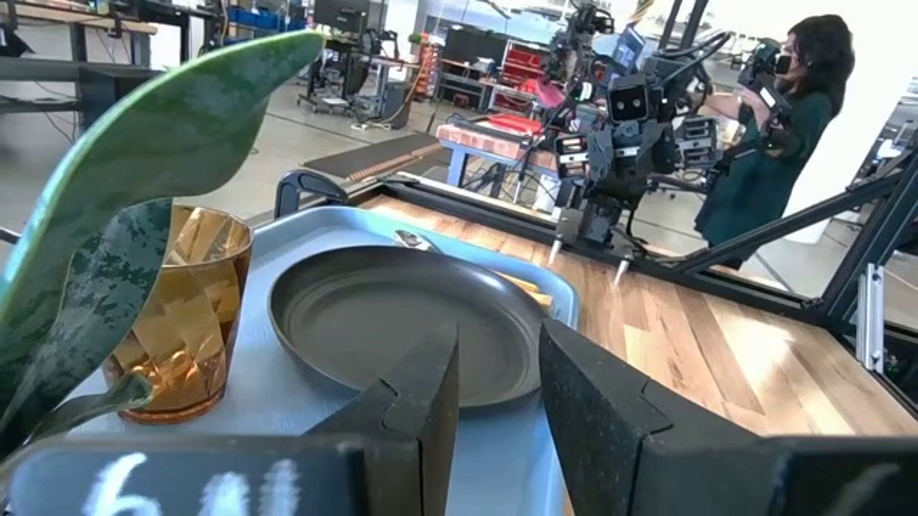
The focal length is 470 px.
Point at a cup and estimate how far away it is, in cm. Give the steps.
Position in the image: (177, 344)
Opposite edges: (145, 422), (234, 218)
Span in pixels = sqrt((234 - 145)^2 + (422 - 218)^2) = 223 px
Physical span: about 13.0 cm
Depth = focal length * physical span / span in pixels = 470 * 13.0 / 223 = 27.4 cm
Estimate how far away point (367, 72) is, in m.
5.43
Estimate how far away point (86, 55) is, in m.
3.27
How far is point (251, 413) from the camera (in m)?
0.30
